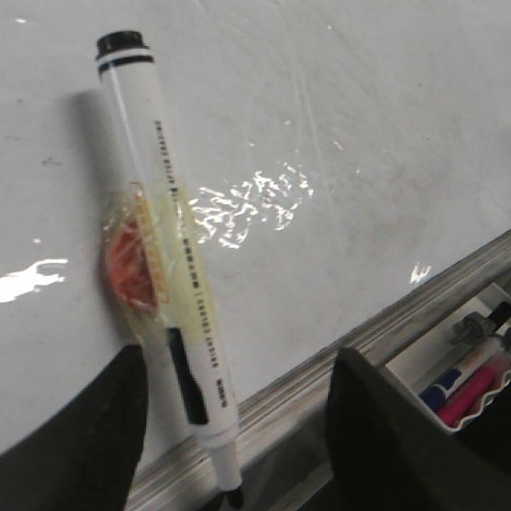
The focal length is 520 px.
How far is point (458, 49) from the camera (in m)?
0.314
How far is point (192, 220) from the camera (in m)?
0.154
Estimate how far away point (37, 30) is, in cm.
15.2
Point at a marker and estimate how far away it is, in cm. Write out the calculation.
Pixel: (127, 69)
Endpoints: (150, 276), (202, 264)
Size in pixels = sqrt((202 - 150)^2 + (276 - 264)^2) = 53 px
True size ≈ 1.5 cm
Distance from the camera = focal length * true size / size in pixels = 520 * 1.5 / 53 = 14.7 cm
